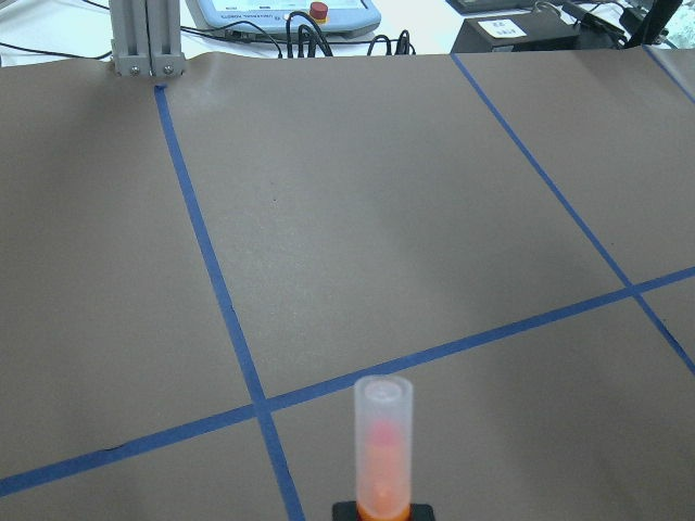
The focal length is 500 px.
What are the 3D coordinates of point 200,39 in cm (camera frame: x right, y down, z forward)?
(-22.0, -33.3, 75.2)

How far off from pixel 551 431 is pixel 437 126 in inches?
14.19

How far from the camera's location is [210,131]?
1.653ft

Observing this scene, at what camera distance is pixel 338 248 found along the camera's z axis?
1.501 feet

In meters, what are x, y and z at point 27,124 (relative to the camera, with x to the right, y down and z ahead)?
(-0.289, -0.125, 0.454)

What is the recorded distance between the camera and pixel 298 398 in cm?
36.8

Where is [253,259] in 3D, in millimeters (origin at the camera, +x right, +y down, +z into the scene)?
(-80, -2, 429)

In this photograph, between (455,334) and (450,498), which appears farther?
(455,334)

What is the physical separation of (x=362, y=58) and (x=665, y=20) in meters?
0.641

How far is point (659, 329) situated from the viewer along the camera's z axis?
0.495 m

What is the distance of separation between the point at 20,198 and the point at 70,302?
0.364 ft

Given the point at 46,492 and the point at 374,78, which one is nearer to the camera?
the point at 46,492

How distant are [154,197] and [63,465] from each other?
22.6cm

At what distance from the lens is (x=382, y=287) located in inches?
17.50

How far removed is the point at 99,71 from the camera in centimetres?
51.5

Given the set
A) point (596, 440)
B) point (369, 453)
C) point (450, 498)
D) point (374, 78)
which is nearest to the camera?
point (369, 453)

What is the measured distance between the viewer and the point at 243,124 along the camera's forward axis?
20.54 inches

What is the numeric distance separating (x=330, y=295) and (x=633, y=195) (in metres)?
0.422

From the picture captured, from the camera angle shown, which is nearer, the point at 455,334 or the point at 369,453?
the point at 369,453

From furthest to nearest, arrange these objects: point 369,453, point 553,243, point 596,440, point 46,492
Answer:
1. point 553,243
2. point 596,440
3. point 46,492
4. point 369,453

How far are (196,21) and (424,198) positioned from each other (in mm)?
503

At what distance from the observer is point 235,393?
0.359 m

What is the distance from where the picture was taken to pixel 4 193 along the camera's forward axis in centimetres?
40.8
